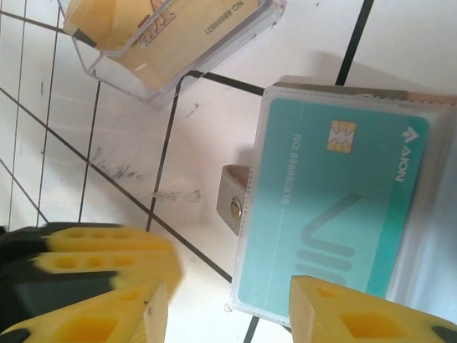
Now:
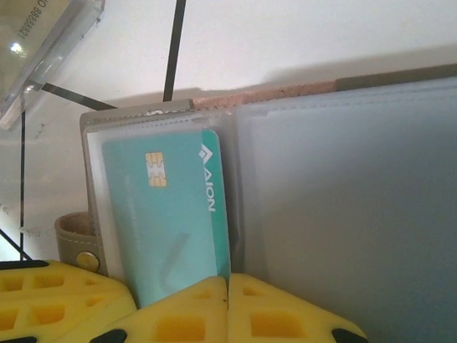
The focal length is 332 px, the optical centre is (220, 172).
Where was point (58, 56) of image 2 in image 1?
[226, 51]
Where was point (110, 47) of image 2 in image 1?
[283, 45]
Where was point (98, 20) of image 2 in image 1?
[274, 23]
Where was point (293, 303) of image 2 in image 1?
on the gripper
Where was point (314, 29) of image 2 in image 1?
out of view
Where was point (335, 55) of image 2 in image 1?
out of view
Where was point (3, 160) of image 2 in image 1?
[145, 135]
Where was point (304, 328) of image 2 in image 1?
on the gripper
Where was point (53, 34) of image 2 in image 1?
[232, 32]
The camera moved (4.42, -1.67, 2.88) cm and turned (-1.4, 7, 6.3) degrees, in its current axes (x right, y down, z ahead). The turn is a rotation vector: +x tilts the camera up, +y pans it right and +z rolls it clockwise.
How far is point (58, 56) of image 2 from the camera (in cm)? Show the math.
Match in image 1: (226, 51)
Lens distortion: small
Corrected for the turn = (226, 51) rotated by (1.4, -7, -6.3) degrees = (171, 43)
Parallax in x = 171 - 58 = 113 px
Pixels from centre = 171 - 220 = -49 px
Depth = (focal length * move right - pixels from centre * move ahead) / parallax = (332 * 4.42 - (-49) * 2.88) / 113 = (1467.44 - (-141.12)) / 113 = 1608.56 / 113 = 14.2 cm
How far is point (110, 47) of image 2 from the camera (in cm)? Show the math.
Match in image 1: (283, 45)
Lens distortion: small
Corrected for the turn = (283, 45) rotated by (1.4, -7, -6.3) degrees = (228, 33)
Parallax in x = 228 - 110 = 118 px
Pixels from centre = 228 - 220 = 8 px
Depth = (focal length * move right - pixels from centre * move ahead) / parallax = (332 * 4.42 - 8 * 2.88) / 118 = (1467.44 - 23.04) / 118 = 1444.4 / 118 = 12.2 cm
